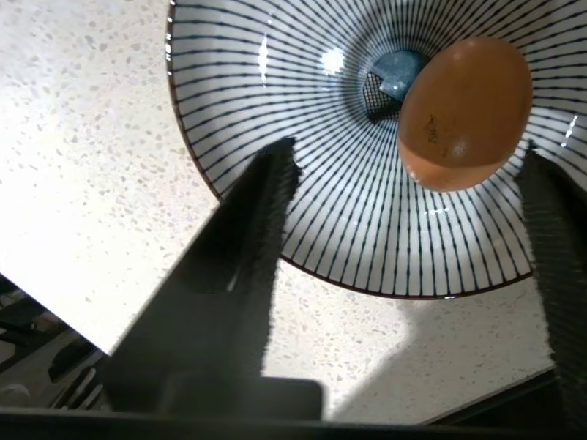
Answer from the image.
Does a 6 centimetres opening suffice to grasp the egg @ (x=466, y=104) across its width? Yes
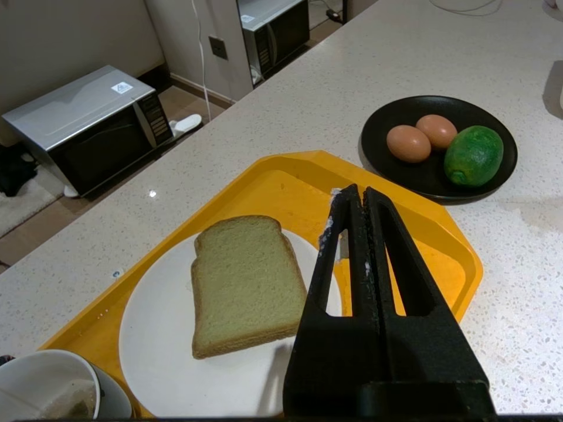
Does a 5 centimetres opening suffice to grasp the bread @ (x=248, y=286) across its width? No
